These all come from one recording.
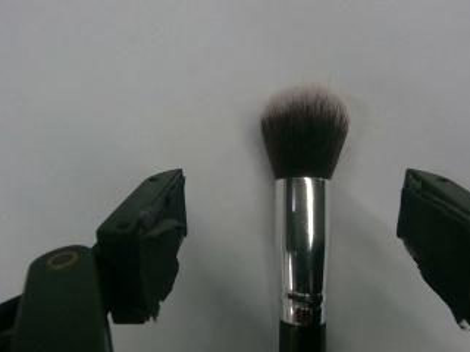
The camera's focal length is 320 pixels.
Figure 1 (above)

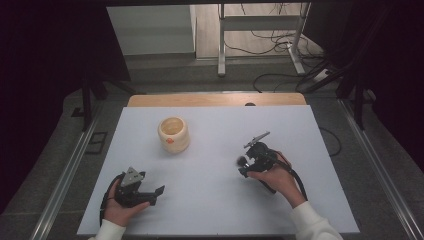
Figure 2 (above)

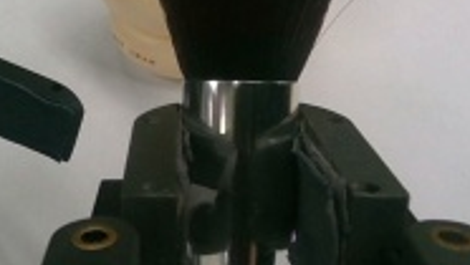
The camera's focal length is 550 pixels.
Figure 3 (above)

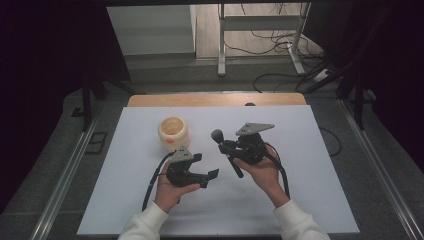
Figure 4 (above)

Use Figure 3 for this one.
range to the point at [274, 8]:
0.079m
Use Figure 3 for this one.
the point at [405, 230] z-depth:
0.073m
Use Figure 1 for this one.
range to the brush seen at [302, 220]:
0.096m
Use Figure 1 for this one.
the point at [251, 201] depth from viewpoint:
0.135m
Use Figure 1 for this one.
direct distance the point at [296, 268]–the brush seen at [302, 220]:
0.015m
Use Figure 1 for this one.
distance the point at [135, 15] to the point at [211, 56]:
0.044m
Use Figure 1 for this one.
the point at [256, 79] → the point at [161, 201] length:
0.083m
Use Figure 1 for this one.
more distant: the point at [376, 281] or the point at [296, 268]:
The point at [376, 281]
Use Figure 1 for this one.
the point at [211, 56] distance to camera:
0.148m
